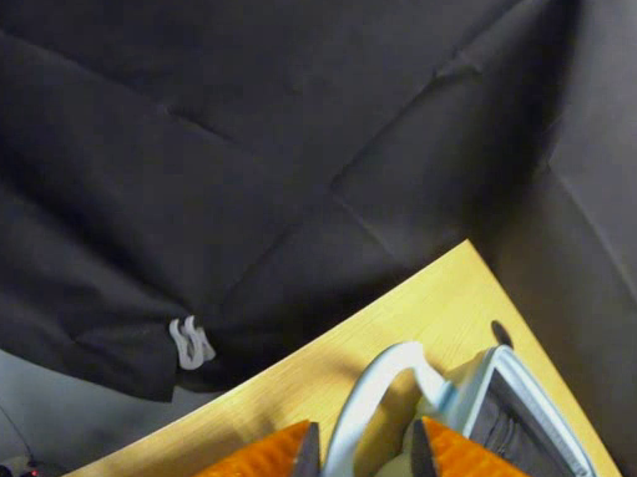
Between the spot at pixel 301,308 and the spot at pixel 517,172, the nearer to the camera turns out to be the spot at pixel 517,172.
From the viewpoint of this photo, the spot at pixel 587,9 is forty centimetres away.
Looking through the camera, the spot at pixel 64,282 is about fifty-eight centimetres away.
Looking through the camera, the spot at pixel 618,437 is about forty-six centimetres away.
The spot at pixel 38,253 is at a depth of fifty-four centimetres.
